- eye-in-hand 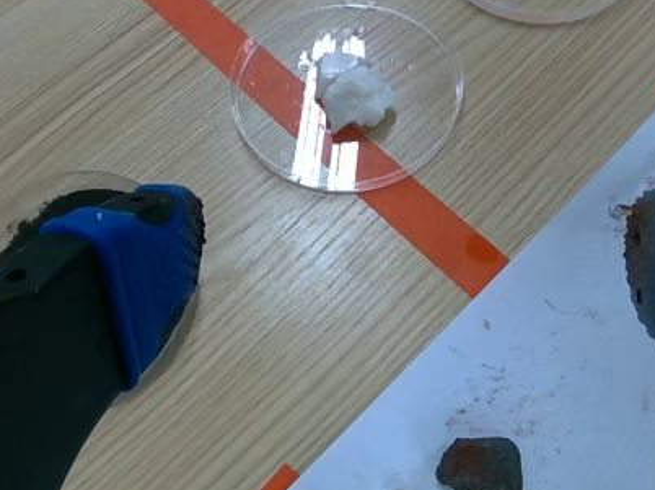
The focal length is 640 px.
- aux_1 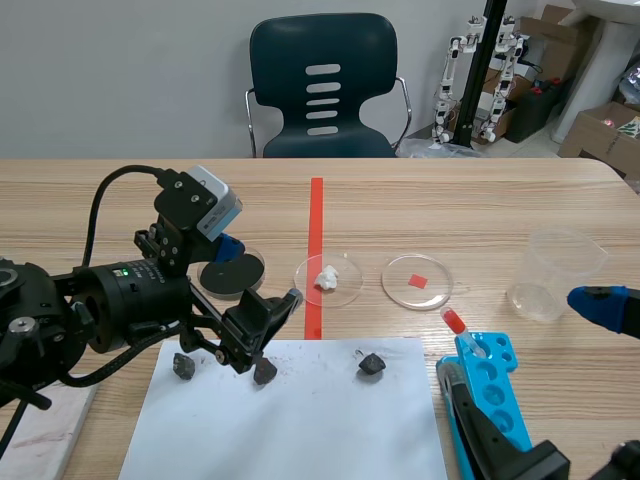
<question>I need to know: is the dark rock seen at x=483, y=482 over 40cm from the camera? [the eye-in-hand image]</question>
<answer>nope</answer>
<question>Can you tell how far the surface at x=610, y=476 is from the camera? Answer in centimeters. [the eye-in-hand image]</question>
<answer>about 19.8cm</answer>
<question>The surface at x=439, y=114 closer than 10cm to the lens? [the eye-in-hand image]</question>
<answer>nope</answer>
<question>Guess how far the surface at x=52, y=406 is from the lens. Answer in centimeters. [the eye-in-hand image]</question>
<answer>about 8.7cm</answer>
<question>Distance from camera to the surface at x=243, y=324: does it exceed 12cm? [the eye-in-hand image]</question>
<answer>yep</answer>
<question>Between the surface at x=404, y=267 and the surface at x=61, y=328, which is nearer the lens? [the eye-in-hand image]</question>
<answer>the surface at x=61, y=328</answer>
